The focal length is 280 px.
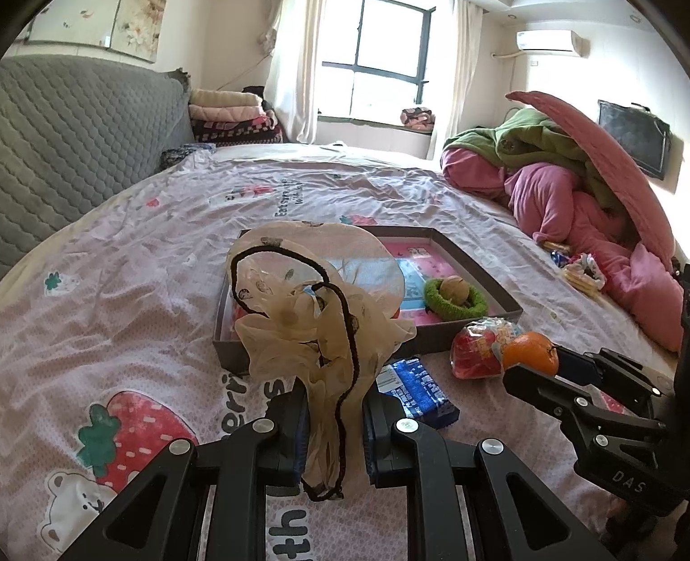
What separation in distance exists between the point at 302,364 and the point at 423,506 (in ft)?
0.207

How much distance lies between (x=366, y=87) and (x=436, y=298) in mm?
3655

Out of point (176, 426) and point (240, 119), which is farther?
point (240, 119)

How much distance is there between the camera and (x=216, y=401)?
16.7 cm

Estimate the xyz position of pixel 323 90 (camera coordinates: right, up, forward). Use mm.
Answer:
(-247, 2374, 2864)

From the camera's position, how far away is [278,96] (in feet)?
6.975

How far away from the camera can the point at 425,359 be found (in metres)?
0.233

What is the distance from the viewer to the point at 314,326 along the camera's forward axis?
0.322ft

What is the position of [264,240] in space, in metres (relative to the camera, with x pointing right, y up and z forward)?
(-0.030, 0.016, 0.102)

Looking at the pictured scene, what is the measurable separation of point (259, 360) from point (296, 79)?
2811mm

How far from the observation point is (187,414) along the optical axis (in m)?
0.152

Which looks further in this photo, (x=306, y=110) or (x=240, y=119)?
(x=306, y=110)

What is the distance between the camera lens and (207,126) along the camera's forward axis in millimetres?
1501

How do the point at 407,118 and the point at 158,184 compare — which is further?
the point at 407,118

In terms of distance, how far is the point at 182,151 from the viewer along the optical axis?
1.062 metres

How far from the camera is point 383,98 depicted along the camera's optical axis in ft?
9.957

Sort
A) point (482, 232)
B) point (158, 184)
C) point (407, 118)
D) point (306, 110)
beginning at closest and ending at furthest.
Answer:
point (482, 232) → point (158, 184) → point (306, 110) → point (407, 118)

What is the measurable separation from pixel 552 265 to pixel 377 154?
1222 mm

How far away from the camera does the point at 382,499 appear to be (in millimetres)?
131

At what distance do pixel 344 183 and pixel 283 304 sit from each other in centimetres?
68.3

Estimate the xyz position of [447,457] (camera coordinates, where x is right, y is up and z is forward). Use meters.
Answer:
(0.028, -0.047, 0.060)

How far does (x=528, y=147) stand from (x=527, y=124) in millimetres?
108

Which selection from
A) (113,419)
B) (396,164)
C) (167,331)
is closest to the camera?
(113,419)
